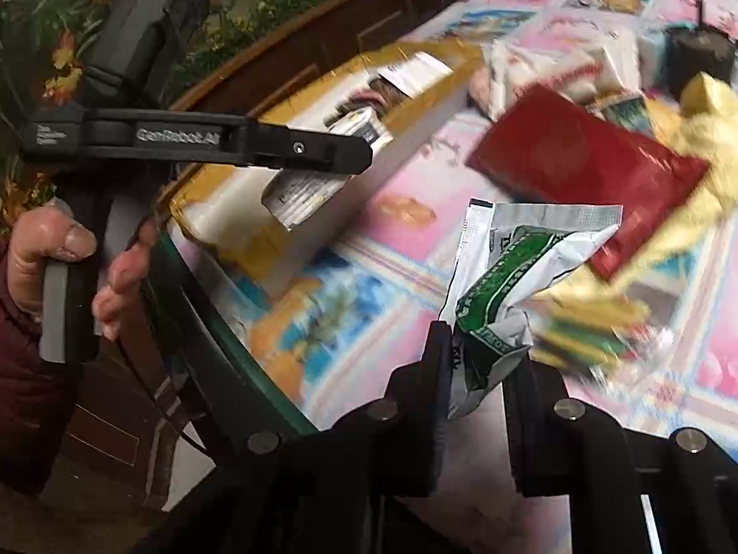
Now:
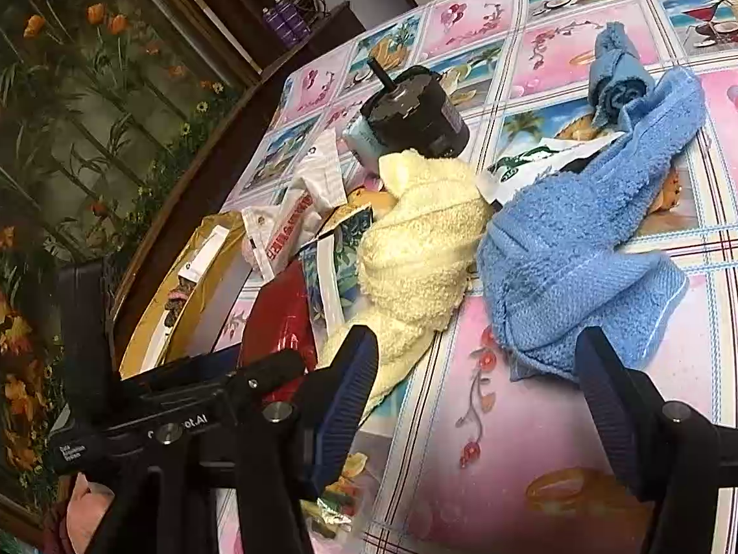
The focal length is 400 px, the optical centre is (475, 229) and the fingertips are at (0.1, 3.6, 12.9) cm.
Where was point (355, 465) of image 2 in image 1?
[634, 312]
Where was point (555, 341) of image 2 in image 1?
out of view
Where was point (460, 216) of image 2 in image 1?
out of view
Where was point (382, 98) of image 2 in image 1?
[684, 32]
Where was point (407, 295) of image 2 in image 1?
[730, 171]
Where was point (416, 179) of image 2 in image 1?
[737, 105]
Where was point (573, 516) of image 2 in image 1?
out of view
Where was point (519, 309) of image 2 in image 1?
out of view
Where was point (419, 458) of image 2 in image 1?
[707, 318]
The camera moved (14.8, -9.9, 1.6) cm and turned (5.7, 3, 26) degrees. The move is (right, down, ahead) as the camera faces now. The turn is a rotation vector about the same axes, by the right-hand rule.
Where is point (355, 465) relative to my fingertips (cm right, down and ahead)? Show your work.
Match in image 1: (634, 312)
Lens distortion: too large to triangulate
Estimated depth ≈ 17.4 cm
Right of the camera ≈ -6.2 cm
Down from the camera ≈ 12.2 cm
Offset = (right, down, depth) - fingertips = (-6.2, 12.2, 17.4) - (0.1, 3.6, 12.9) = (-6.3, 8.6, 4.5) cm
Would the fingertips close on that exact spot? no
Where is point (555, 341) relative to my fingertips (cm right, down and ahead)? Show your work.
Match in image 1: out of view, so can't triangulate
Estimated depth ≈ 13.3 cm
Right of the camera ≈ 2.8 cm
Down from the camera ≈ 3.9 cm
Offset = (right, down, depth) - fingertips = (2.8, 3.9, 13.3) - (0.1, 3.6, 12.9) = (2.7, 0.3, 0.4) cm
Would the fingertips close on that exact spot? maybe
